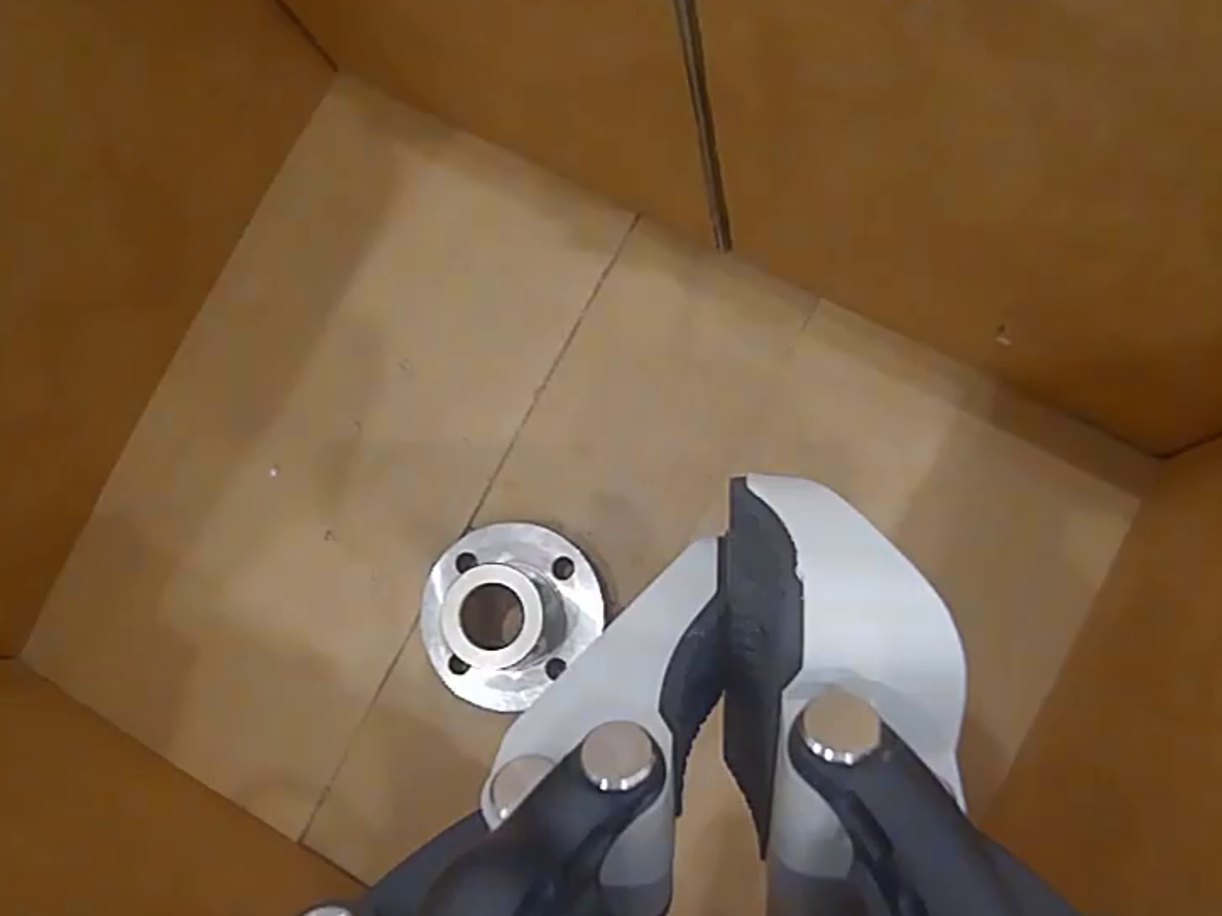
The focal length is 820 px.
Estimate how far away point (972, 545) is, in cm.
23.1
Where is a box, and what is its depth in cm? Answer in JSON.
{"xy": [972, 188], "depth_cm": 15.3}
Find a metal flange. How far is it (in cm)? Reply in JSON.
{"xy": [512, 612], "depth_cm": 23.8}
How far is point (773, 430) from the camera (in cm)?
24.0
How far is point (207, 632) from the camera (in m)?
0.253
